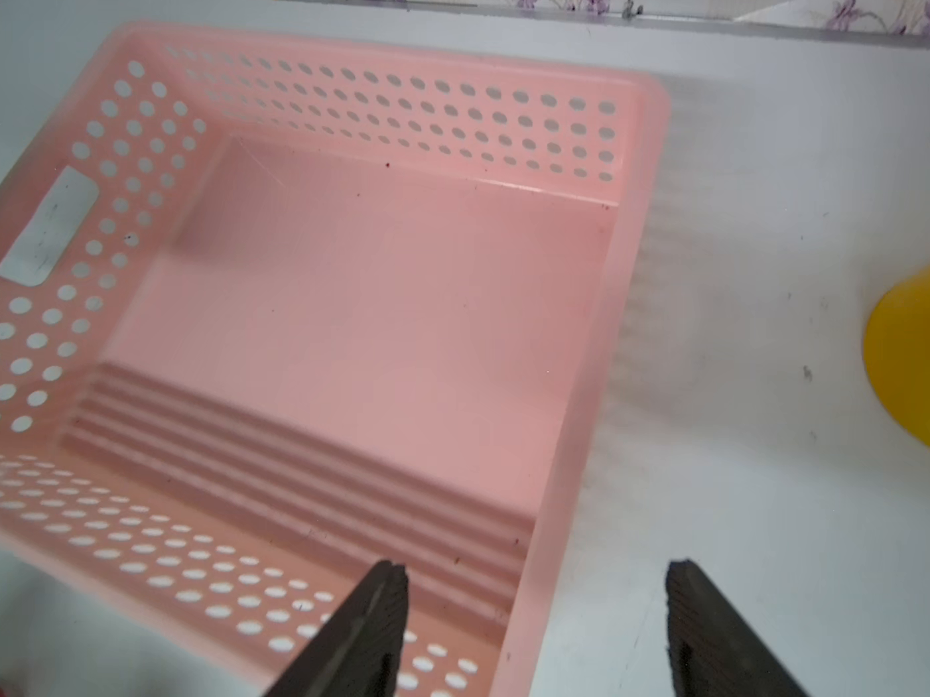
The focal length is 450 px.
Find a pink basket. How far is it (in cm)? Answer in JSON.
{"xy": [280, 288], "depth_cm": 29.4}
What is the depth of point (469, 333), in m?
0.26
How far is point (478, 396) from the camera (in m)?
0.25
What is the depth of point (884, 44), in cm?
28.6
